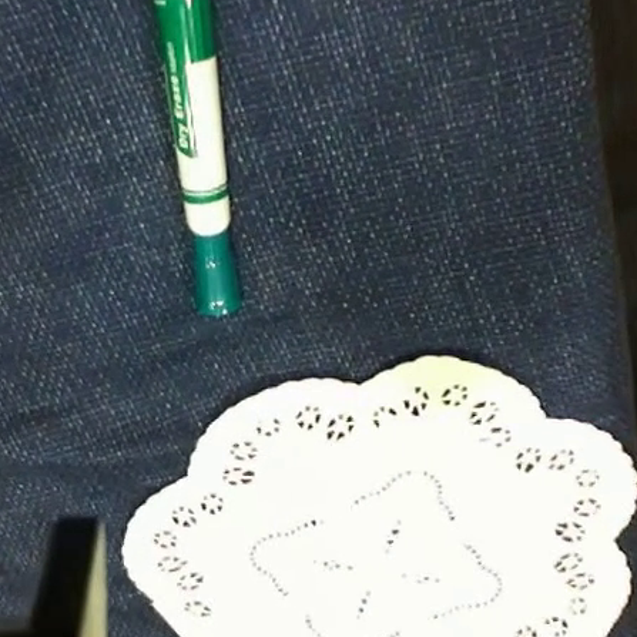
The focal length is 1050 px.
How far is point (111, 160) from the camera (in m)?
0.392
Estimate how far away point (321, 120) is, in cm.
38.5
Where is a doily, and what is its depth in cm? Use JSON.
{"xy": [376, 560], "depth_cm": 51.5}
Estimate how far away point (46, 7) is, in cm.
35.9
